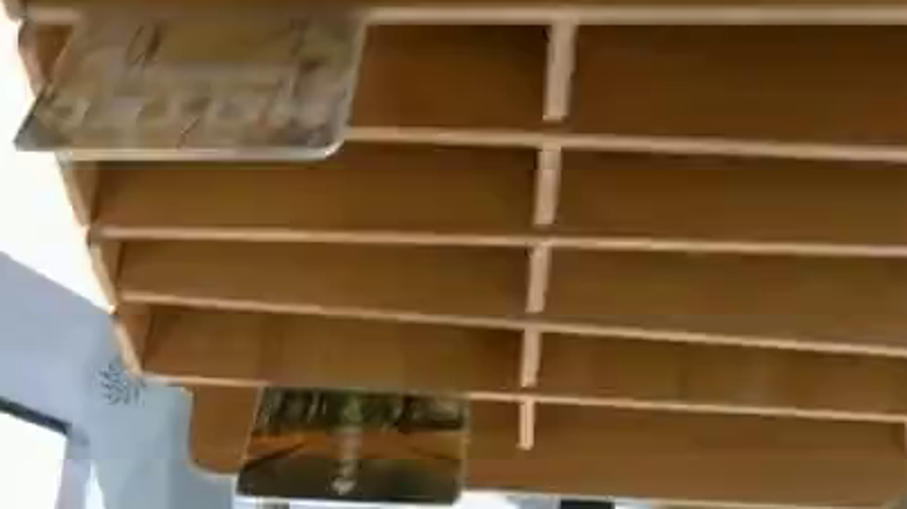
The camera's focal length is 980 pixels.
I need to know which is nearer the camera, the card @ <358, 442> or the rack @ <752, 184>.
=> Pretty sure it's the rack.
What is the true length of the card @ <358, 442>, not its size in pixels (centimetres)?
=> Probably 5.6 centimetres.
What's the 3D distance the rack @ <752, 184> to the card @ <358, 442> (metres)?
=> Roughly 0.108 metres in a straight line.
